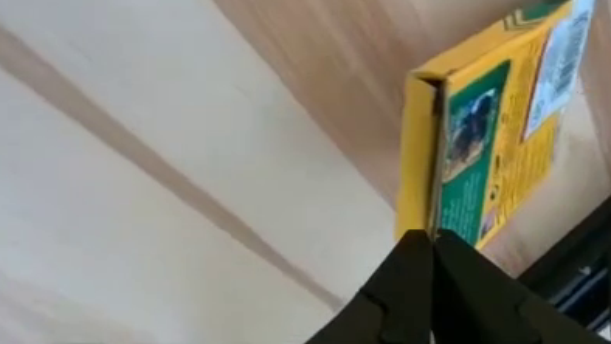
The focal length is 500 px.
The camera is separated from the flat yellow-and-green pack at (497,115) by 5 inches.
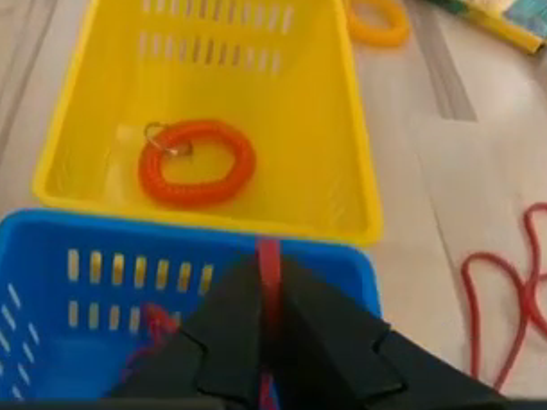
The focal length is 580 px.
The camera is separated from point (451,115) by 13 inches.
